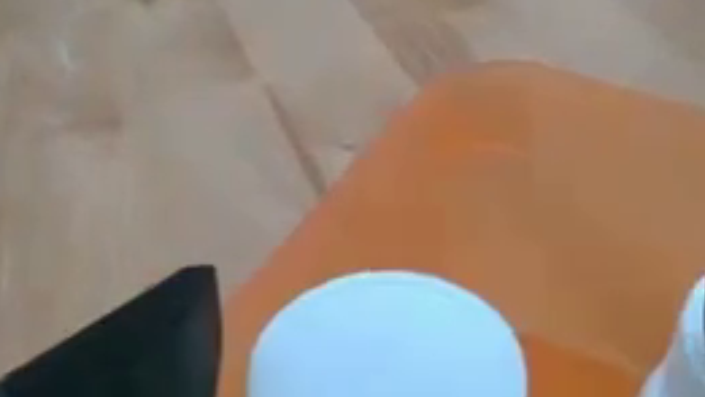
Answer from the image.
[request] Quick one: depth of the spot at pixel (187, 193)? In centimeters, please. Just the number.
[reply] 25.1
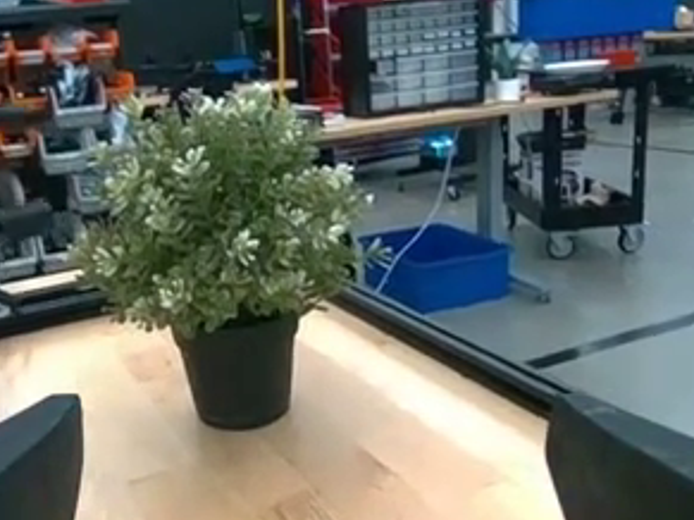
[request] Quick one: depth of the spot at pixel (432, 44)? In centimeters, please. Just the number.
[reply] 281.2
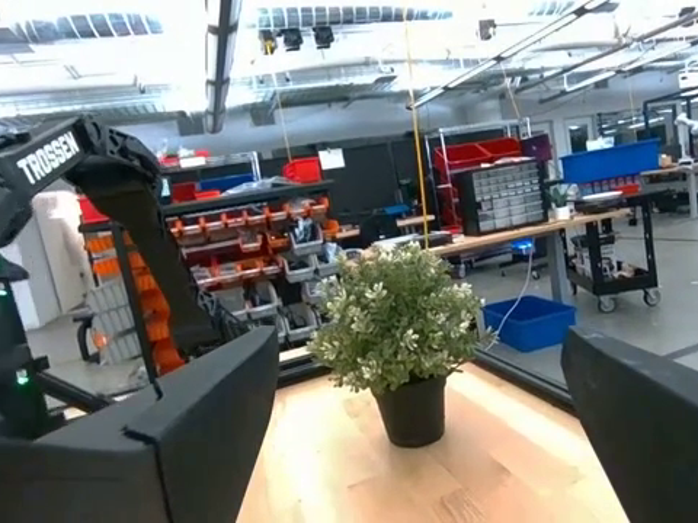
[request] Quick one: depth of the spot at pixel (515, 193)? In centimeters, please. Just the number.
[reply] 274.5
